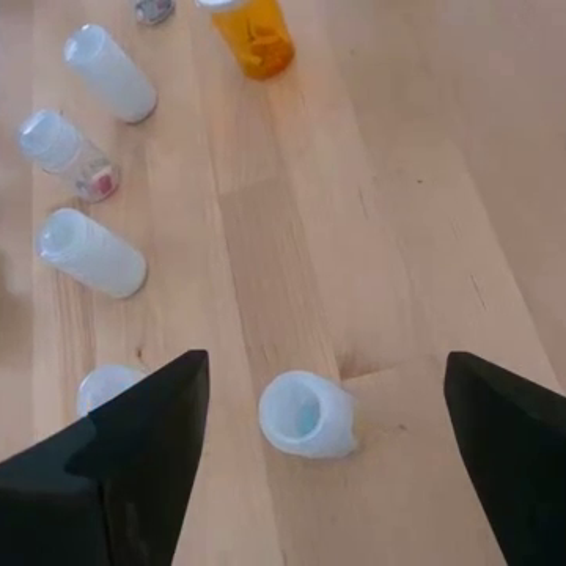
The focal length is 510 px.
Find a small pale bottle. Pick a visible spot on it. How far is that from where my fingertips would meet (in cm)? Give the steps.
Where the fingertips would meet: at (335, 370), depth ≈ 10.9 cm
Small pale bottle: at (55, 143), depth ≈ 30.1 cm
Ahead = object depth − fingertip depth = 30.1 − 10.9 = 19.2 cm
Right of the fingertips ≈ -14.7 cm
Down from the fingertips ≈ -10.1 cm
Total distance = √(ahead² + right² + down²) = √(19.2² + (-14.7)² + (-10.1)²) = 26.2 cm
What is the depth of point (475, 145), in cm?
27.7
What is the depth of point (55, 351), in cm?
31.9
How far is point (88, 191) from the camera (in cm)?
34.2
